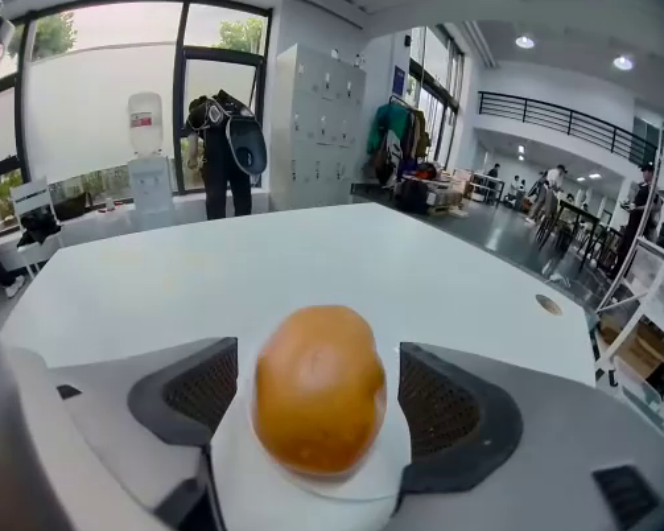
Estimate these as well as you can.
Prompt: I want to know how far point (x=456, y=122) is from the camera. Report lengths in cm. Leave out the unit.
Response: 485.3

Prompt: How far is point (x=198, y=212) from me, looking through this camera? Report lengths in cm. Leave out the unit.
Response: 174.5

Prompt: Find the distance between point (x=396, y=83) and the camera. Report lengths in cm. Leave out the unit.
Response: 249.4

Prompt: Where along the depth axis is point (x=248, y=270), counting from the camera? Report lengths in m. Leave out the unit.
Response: 0.260

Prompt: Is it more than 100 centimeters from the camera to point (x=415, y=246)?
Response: nope

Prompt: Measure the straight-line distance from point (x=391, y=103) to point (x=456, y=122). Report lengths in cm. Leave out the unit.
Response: 448.6

